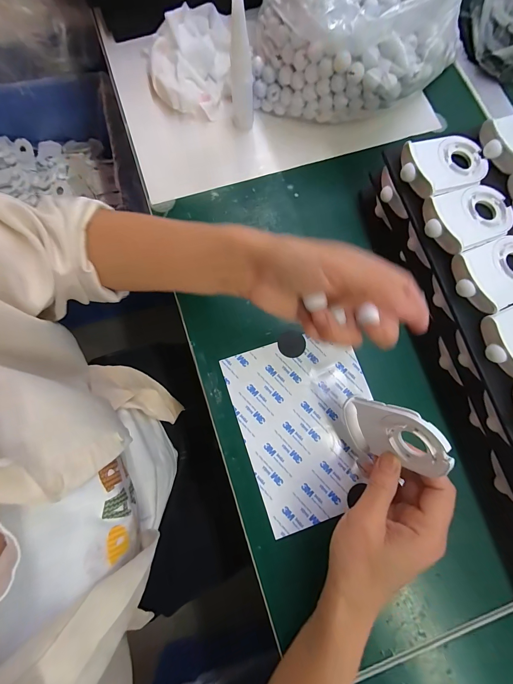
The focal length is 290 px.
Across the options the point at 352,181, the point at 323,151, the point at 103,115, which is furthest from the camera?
the point at 103,115

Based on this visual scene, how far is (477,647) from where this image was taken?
0.258 meters

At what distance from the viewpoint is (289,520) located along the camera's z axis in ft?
0.889

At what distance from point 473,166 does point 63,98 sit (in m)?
0.918

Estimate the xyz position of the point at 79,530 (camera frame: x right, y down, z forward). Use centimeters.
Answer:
(-13.2, 14.0, 21.7)

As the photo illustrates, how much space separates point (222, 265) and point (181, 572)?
0.427 metres

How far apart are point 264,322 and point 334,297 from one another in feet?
0.372

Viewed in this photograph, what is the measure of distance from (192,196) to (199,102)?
0.392ft

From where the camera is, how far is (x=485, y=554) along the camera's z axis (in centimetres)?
27.7

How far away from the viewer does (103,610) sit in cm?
19.7

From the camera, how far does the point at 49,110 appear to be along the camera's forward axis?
724 millimetres

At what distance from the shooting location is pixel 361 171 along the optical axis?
36.3cm

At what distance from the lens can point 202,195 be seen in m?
0.348

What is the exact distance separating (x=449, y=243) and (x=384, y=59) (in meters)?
0.194

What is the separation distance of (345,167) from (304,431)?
12.69 inches

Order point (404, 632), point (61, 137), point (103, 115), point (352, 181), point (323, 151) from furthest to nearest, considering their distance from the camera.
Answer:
point (61, 137) > point (103, 115) > point (323, 151) > point (352, 181) > point (404, 632)

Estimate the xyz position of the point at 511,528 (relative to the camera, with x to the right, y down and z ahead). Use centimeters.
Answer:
(24.1, 17.6, 27.4)

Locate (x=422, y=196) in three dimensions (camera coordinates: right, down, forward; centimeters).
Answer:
(15.8, -13.8, 27.7)

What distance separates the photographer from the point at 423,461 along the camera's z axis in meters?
0.215

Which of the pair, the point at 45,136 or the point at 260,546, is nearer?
the point at 260,546

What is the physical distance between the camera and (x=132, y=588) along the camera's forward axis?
0.714ft

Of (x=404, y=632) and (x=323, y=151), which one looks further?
(x=323, y=151)

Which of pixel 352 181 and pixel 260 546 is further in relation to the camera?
pixel 352 181
